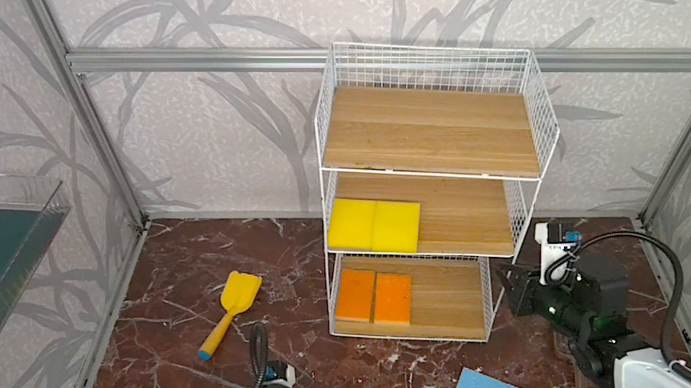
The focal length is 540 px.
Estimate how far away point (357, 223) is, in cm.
84.1
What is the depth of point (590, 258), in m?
0.71
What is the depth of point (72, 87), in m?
0.98
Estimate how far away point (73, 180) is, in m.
1.03
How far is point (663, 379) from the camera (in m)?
0.58
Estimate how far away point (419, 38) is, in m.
0.96
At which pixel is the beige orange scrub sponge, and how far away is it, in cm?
(353, 299), 106.0 cm
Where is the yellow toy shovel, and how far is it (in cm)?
(237, 295), 109.0 cm
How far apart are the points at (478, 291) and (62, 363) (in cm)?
81.2
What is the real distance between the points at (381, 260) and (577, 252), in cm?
47.0
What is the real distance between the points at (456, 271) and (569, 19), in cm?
51.3
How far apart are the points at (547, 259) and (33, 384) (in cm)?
86.7
